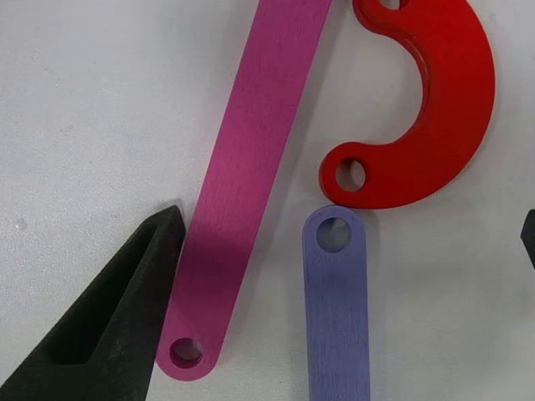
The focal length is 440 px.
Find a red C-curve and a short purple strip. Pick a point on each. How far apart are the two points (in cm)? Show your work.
Red C-curve: at (436, 117), depth: about 12.5 cm
Short purple strip: at (337, 341), depth: about 12.9 cm
Offset across the image: about 7.1 cm
Depth offset = 12.9 - 12.5 = 0.4 cm
Distance = sqrt(offset across the image^2 + depth offset^2) = sqrt(7.1^2 + 0.4^2) = 7.1 cm
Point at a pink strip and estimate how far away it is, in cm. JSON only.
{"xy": [245, 171], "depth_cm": 12.0}
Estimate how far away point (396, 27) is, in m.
0.123
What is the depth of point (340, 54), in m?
0.127
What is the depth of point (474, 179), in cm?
13.5
